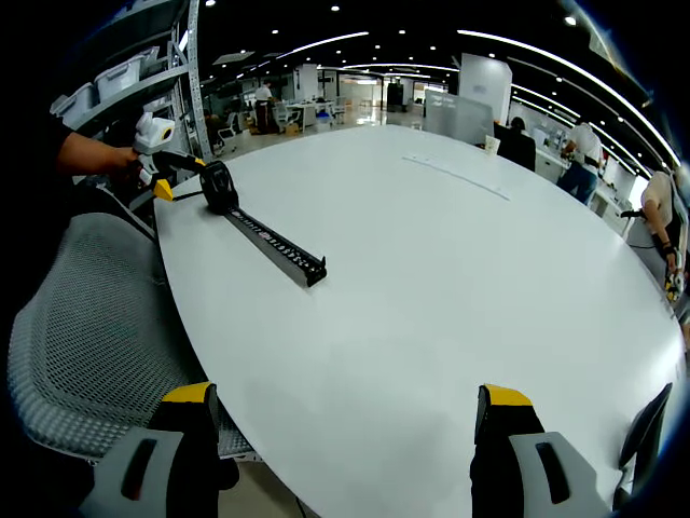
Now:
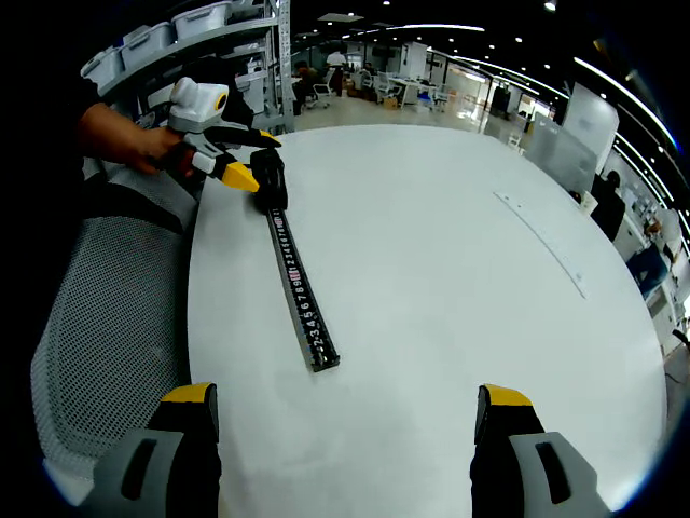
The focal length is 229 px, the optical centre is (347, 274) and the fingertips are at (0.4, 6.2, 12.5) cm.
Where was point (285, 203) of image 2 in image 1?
[236, 202]
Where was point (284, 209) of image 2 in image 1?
[237, 206]
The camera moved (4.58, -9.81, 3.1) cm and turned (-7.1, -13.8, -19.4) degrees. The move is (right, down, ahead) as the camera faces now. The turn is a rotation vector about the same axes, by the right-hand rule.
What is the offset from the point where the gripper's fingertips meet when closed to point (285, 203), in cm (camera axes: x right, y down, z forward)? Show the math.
In image 1: (236, 202)
Lens distortion: too large to triangulate
Depth by eye ≈ 31.2 cm
Right of the camera ≈ -9.0 cm
Down from the camera ≈ -10.3 cm
Offset = (right, down, depth) - fingertips = (-9.0, -10.3, 31.2) - (0.4, 6.2, 12.5) = (-9.4, -16.5, 18.7) cm
Between the fingers? no
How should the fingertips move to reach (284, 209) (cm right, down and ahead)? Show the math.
In image 1: (237, 206)
Lens distortion: too large to triangulate
Depth by eye ≈ 31.3 cm
Right of the camera ≈ -9.2 cm
Down from the camera ≈ -9.3 cm
Offset = (right, down, depth) - fingertips = (-9.2, -9.3, 31.3) - (0.4, 6.2, 12.5) = (-9.6, -15.5, 18.8) cm
Between the fingers? no
